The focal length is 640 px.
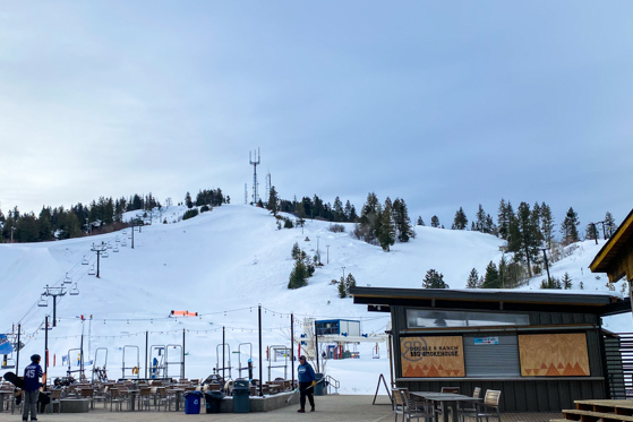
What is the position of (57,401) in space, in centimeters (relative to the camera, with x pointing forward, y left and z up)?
(1660, 693, -509)

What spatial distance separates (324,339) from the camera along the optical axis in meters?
41.8

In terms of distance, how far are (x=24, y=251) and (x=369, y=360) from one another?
5154cm

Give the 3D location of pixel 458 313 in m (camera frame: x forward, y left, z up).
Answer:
(15.45, -3.40, -2.48)

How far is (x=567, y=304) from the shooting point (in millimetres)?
14688

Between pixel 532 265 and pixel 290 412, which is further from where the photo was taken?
pixel 532 265

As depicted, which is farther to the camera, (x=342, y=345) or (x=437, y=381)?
(x=342, y=345)

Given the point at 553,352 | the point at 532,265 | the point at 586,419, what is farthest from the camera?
the point at 532,265

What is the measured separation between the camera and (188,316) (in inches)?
2199

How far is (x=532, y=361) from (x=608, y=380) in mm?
1678

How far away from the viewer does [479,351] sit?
15.3 m

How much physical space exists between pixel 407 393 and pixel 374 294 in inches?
169

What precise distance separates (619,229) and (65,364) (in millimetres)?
36525

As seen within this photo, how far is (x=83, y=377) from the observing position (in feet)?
84.0

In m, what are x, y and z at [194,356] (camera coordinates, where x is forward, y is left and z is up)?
(42.15, 8.21, -9.81)

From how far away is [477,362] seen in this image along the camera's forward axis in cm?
1524

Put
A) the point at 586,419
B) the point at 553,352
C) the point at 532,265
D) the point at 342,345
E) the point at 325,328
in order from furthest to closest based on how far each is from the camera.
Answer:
the point at 532,265 > the point at 342,345 > the point at 325,328 > the point at 553,352 > the point at 586,419

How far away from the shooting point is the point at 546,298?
14364 mm

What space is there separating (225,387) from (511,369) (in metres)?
9.87

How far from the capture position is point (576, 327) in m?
14.7

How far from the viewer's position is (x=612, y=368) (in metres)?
15.1

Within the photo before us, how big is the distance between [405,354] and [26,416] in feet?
29.3
